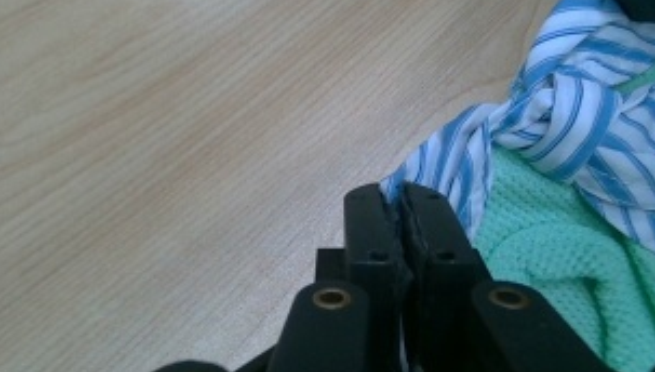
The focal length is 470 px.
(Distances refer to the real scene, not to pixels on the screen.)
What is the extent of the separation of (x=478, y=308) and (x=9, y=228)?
138 millimetres

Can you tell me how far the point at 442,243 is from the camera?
0.08 m

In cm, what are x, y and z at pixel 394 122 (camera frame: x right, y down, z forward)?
(2.3, -2.2, 15.9)

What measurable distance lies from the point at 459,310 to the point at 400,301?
1.1cm

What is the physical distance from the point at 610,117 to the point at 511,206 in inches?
1.20

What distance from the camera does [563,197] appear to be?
0.12 meters

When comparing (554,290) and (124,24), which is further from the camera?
(124,24)

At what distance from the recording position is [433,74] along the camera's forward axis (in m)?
0.17

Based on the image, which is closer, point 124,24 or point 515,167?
point 515,167

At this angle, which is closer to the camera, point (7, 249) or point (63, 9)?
point (7, 249)

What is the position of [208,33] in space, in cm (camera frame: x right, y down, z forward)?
(-4.2, -5.5, 17.1)

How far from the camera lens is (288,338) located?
6.3 centimetres

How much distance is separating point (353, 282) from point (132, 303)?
8.4 centimetres

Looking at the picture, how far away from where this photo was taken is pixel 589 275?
11.5 cm

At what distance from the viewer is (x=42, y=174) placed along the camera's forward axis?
0.15 m

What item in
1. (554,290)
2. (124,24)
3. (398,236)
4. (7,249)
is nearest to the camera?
(398,236)

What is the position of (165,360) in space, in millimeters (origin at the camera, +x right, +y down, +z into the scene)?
(-44, 48, 128)

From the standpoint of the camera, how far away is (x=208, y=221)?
0.14 m

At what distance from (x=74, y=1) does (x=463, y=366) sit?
0.589 ft

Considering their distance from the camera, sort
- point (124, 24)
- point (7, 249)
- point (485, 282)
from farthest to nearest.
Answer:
point (124, 24) → point (7, 249) → point (485, 282)

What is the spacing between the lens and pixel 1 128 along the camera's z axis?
0.504 feet

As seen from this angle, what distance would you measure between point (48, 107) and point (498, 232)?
146 mm

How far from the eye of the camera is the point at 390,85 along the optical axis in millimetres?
165
